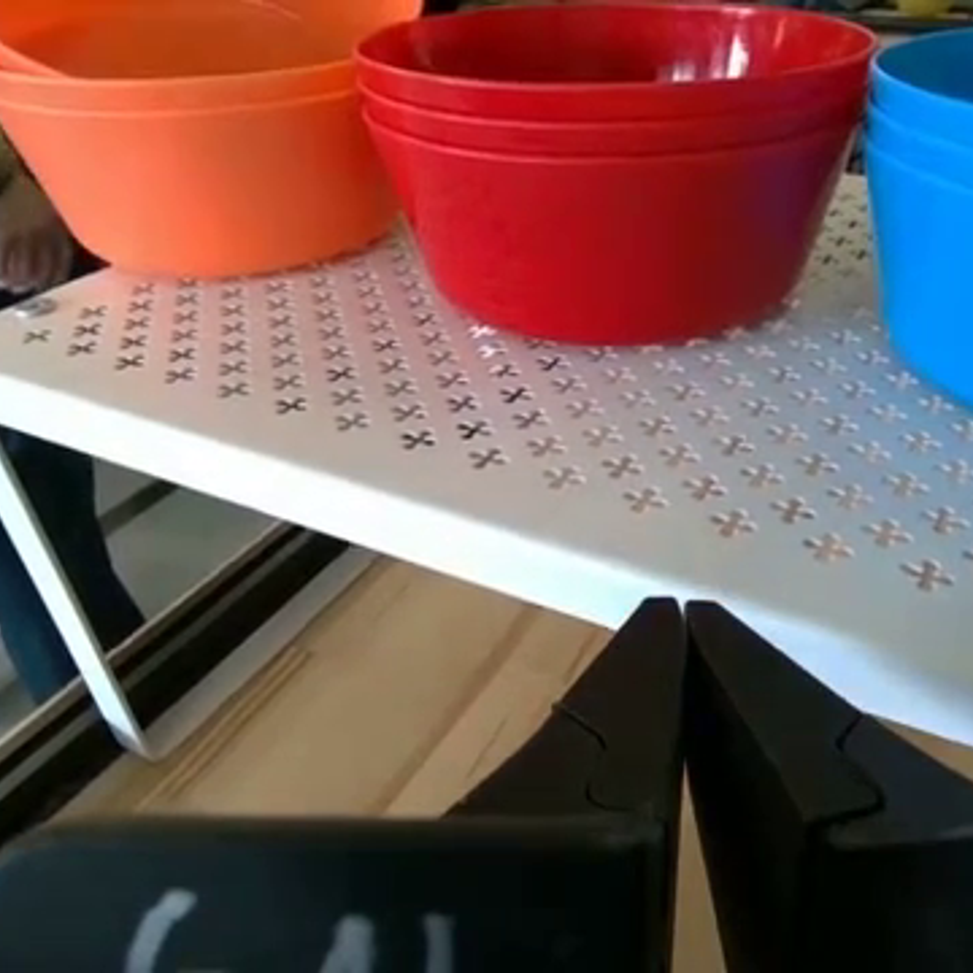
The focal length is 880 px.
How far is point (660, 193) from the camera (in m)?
0.179
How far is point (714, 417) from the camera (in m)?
0.183
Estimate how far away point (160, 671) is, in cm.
32.4
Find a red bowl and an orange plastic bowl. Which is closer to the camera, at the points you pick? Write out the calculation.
Red bowl: pixel (628, 247), depth ≈ 18.7 cm
Orange plastic bowl: pixel (239, 190), depth ≈ 22.1 cm
Compare the depths: 18.7 < 22.1
Answer: red bowl
